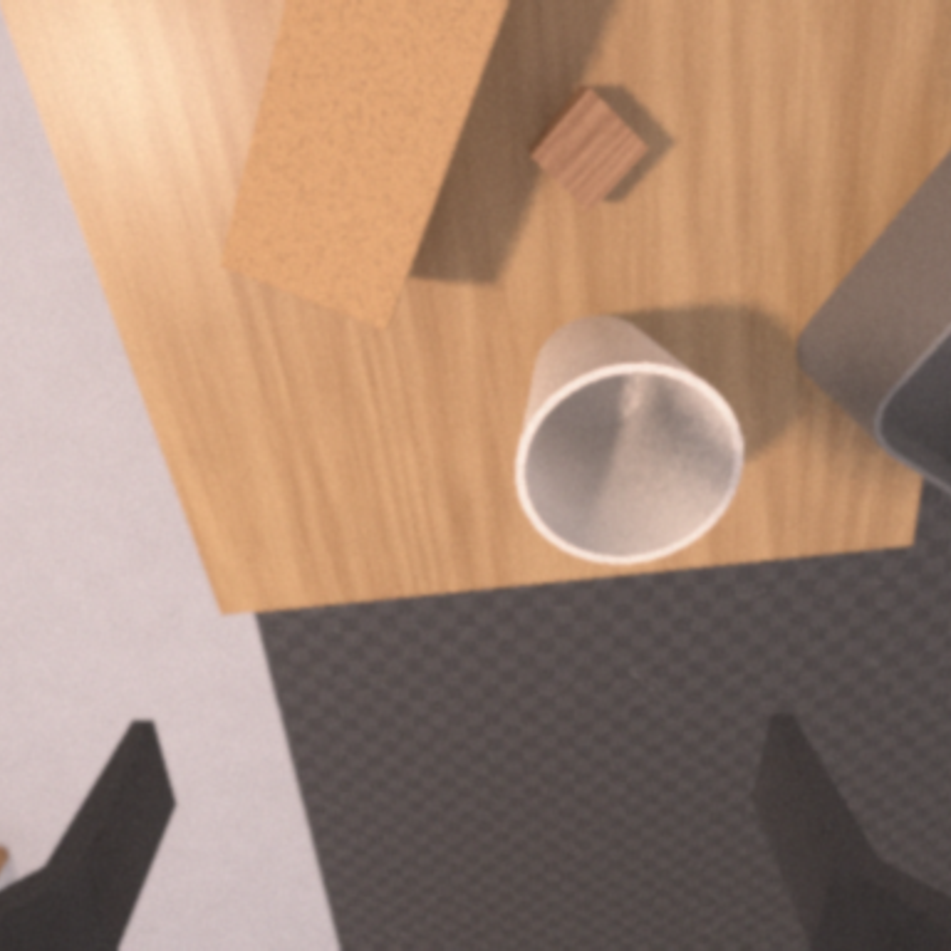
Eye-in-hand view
If I'm the end effector, what's the offset to the cube at 588,147 from my fingertips in cm? Digits only. Use signs: + is left and up and forward. [-4.5, +8.5, +21.0]
fingertips to the box at 355,144, forward component along the approach axis only in cm? Digits only. 16.4
In the image from the wrist camera, what shift lines the gripper up on the box at 355,144 in cm? Digits only. Positive means left and up. [+3.5, +9.0]
how far ahead along the gripper direction is the cup
In cm, please. Digits only. 21.7
